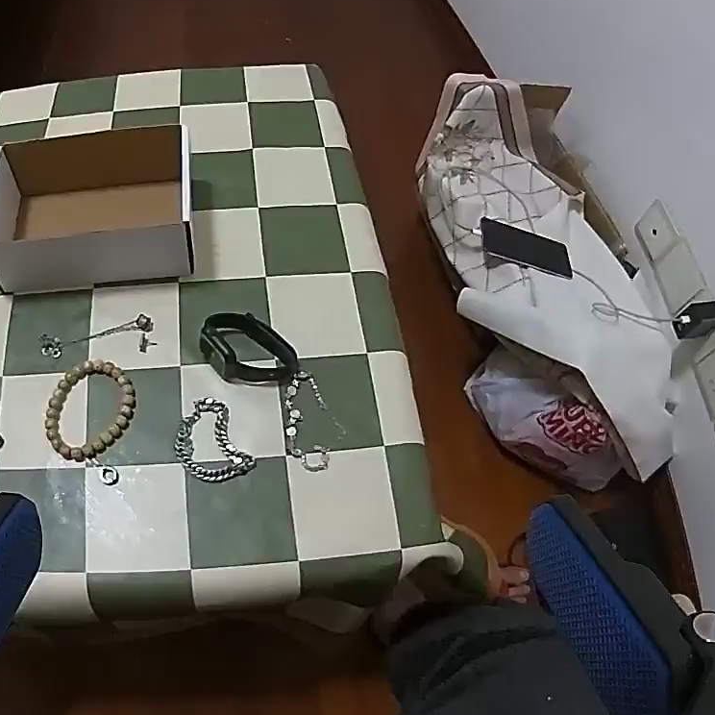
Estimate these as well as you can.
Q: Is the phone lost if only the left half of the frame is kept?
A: yes
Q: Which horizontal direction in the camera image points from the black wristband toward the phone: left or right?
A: right
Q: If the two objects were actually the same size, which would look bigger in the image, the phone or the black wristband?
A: the black wristband
